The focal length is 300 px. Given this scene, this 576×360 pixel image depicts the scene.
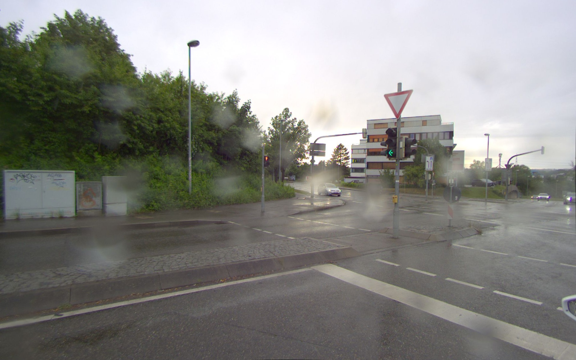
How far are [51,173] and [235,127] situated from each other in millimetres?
12611

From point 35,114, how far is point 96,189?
460 cm

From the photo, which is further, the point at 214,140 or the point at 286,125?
the point at 286,125

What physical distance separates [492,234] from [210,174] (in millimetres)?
15122

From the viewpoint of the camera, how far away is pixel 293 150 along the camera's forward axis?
150ft

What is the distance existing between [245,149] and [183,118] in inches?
313

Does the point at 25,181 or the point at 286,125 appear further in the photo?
the point at 286,125

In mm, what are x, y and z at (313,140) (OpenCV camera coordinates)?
(2236, -3958, 29089)

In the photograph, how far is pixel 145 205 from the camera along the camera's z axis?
41.6 feet

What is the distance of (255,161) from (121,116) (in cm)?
1881

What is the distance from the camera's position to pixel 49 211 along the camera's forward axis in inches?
395

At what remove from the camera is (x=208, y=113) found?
21271 millimetres

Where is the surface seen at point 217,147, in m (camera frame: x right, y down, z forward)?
(-5.70, -2.61, 23.17)

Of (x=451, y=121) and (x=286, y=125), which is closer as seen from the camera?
(x=286, y=125)

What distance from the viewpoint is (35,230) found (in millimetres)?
7898

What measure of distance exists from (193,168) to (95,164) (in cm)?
607

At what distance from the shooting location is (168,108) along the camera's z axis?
17849 millimetres

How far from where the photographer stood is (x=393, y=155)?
8.28 metres

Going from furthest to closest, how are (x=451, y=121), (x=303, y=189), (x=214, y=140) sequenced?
(x=451, y=121) → (x=303, y=189) → (x=214, y=140)

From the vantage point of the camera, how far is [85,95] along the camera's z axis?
12.8 meters

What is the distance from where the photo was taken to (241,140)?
86.2 ft

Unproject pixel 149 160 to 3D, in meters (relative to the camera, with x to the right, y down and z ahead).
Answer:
(-7.78, -1.16, 16.38)

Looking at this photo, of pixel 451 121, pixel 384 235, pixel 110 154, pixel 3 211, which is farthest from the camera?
pixel 451 121
